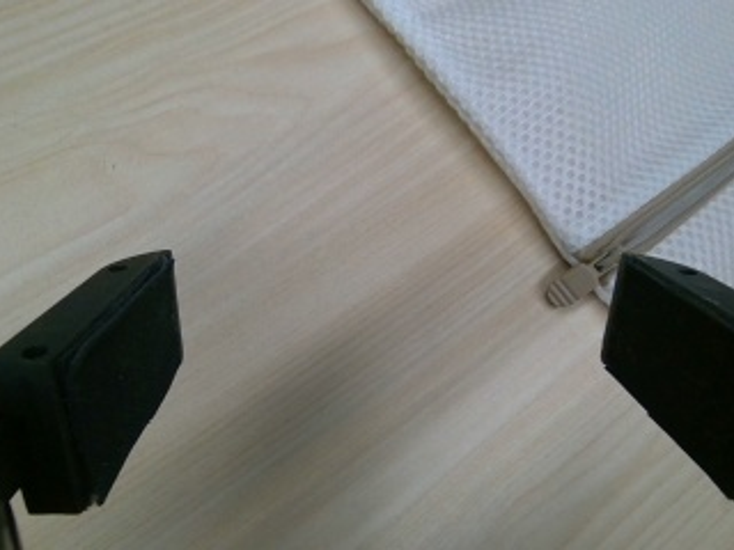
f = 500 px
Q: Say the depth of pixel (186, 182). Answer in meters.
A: 0.160 meters
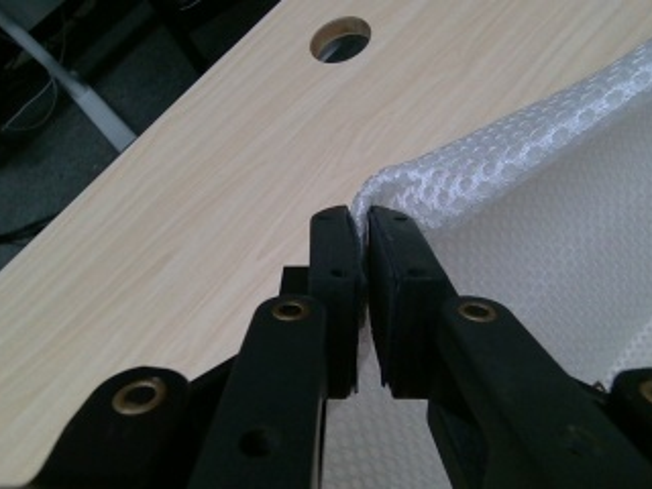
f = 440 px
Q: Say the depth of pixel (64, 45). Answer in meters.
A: 1.592 meters
